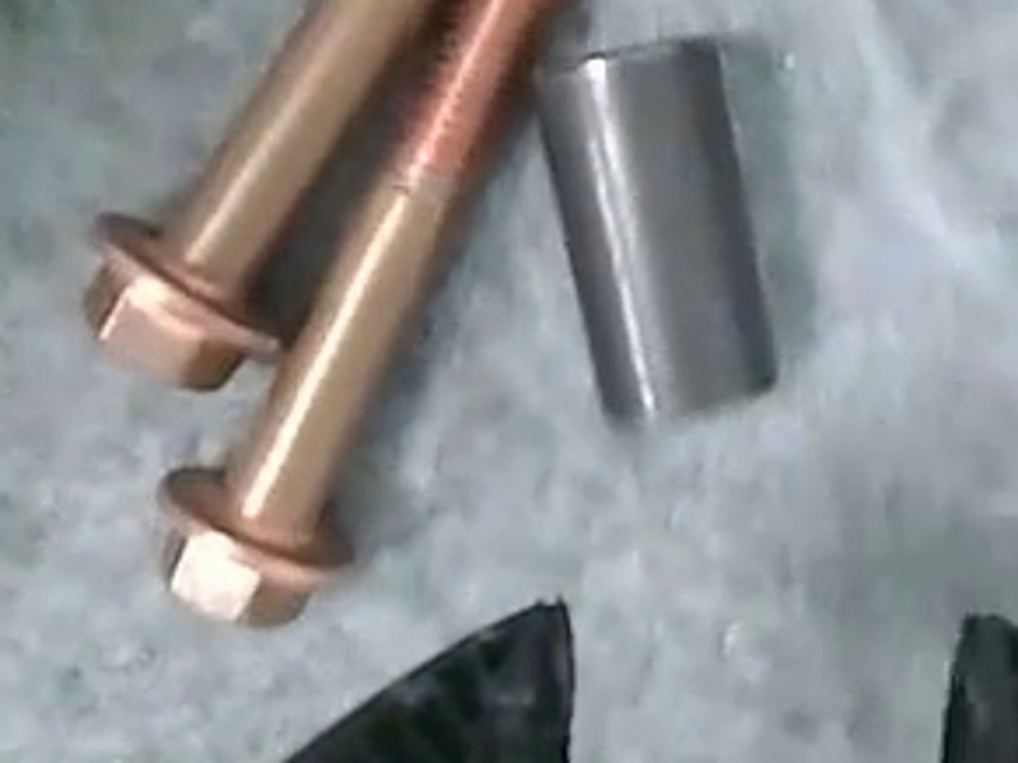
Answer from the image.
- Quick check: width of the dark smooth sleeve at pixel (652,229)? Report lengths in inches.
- 0.7in
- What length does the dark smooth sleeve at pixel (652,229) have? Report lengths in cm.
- 3.5cm
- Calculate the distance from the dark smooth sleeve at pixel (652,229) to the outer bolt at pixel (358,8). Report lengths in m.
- 0.034m
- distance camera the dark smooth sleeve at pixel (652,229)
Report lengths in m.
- 0.149m
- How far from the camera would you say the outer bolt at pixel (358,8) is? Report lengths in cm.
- 14.8cm
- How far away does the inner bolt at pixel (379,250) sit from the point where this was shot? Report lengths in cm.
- 15.3cm
